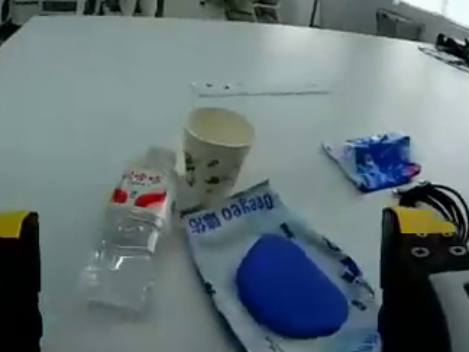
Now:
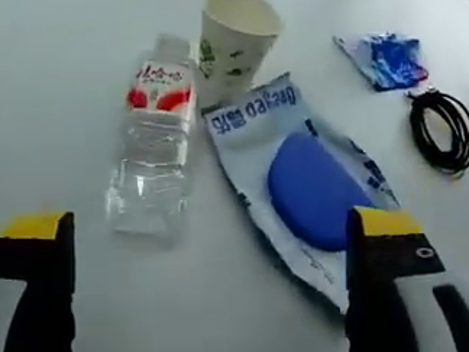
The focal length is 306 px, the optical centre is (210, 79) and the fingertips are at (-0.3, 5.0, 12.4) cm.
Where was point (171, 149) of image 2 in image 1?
[142, 237]
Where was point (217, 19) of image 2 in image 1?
[194, 133]
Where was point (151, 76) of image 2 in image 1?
[133, 179]
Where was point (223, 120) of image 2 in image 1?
[199, 221]
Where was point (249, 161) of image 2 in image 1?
[220, 258]
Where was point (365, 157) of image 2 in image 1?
[341, 254]
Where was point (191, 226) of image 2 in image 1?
[159, 307]
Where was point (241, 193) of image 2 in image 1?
[207, 282]
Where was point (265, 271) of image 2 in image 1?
out of view
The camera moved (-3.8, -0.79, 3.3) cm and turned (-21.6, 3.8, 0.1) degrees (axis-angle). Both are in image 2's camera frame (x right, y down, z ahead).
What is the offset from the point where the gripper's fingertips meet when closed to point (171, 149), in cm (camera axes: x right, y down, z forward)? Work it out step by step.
In image 1: (142, 237)
Lens distortion: too large to triangulate
Estimated depth ≈ 18.7 cm
Right of the camera = (x − centre x) × depth / focal length = (171 − 210) × 18.7 / 306 = -2.4 cm
Down from the camera = (y − centre y) × depth / focal length = (149 − 79) × 18.7 / 306 = 4.3 cm
Offset = (right, down, depth) − fingertips = (-2.4, 4.3, 18.7) − (-0.3, 5.0, 12.4) = (-2.1, -0.7, 6.3) cm
Between the fingers? no
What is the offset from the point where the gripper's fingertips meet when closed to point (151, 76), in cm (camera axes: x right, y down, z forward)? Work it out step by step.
In image 1: (133, 179)
Lens distortion: too large to triangulate
Estimated depth ≈ 21.6 cm
Right of the camera = (x − centre x) × depth / focal length = (151 − 210) × 21.6 / 306 = -4.2 cm
Down from the camera = (y − centre y) × depth / focal length = (76 − 79) × 21.6 / 306 = -0.2 cm
Offset = (right, down, depth) − fingertips = (-4.2, -0.2, 21.6) − (-0.3, 5.0, 12.4) = (-3.9, -5.2, 9.2) cm
Between the fingers? no
